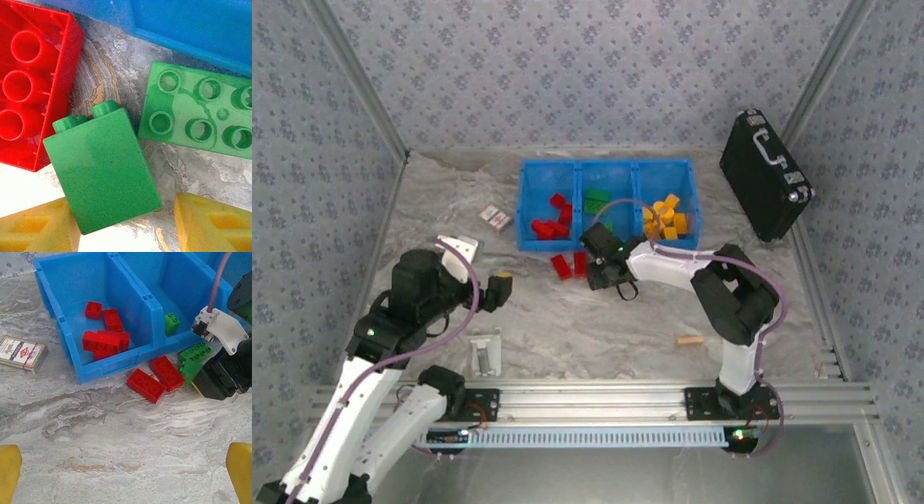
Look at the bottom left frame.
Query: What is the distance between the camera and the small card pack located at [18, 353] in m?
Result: 0.374
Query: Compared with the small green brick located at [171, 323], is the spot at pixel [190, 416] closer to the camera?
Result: Yep.
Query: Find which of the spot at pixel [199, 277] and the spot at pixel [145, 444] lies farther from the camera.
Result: spot at pixel [199, 277]
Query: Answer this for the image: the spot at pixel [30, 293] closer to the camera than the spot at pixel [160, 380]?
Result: Nope.
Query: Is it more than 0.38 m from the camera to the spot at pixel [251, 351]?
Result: Nope.
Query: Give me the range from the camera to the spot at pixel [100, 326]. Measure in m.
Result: 0.445
